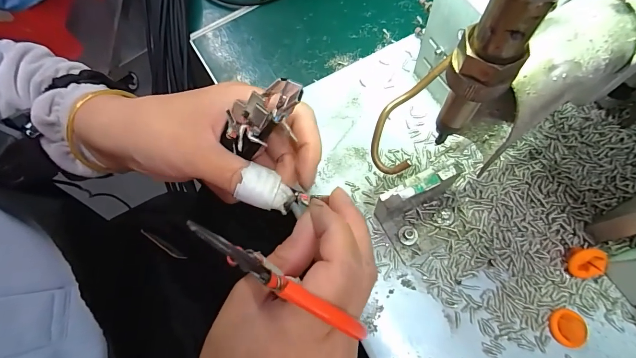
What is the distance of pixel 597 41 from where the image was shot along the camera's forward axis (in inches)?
4.43

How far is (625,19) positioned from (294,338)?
163mm

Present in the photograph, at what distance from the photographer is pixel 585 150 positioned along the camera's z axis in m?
0.228

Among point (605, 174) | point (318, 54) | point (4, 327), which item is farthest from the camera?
point (318, 54)

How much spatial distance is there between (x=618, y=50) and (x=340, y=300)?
0.134 metres

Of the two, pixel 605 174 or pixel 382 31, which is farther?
pixel 382 31

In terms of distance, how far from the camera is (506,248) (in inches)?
8.31

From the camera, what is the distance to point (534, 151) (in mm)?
230

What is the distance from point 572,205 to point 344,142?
155 millimetres

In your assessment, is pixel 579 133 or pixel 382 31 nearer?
pixel 579 133

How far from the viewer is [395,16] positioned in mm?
302

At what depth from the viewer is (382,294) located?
0.685ft

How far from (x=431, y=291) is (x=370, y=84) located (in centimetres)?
15.8

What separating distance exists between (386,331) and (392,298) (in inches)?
0.78

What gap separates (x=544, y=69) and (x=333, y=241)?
0.101 m

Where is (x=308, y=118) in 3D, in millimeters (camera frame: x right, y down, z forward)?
(-5, -32, 179)

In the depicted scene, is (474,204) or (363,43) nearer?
(474,204)

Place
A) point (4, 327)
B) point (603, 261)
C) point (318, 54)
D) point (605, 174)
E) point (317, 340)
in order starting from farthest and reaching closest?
point (318, 54), point (605, 174), point (603, 261), point (4, 327), point (317, 340)

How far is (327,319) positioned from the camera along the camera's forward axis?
13.0 cm

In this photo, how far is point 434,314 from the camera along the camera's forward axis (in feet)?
0.666

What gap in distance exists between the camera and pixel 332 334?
136 mm

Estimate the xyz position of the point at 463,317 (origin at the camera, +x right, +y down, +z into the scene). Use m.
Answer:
(0.088, 0.084, 0.201)

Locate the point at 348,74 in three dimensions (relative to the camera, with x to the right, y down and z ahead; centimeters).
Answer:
(2.5, -8.4, 26.8)
